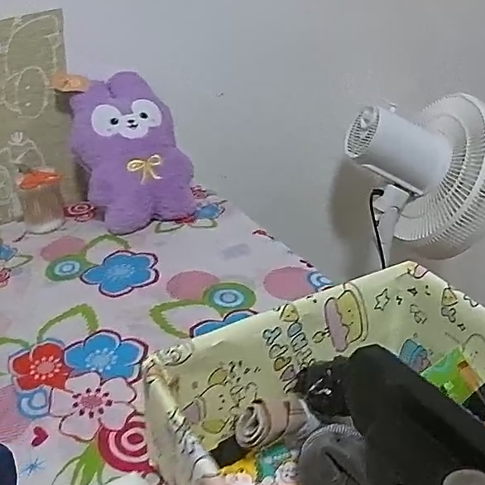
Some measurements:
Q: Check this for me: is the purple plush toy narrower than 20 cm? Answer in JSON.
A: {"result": true}
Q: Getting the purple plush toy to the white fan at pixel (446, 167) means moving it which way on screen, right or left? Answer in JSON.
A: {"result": "right"}
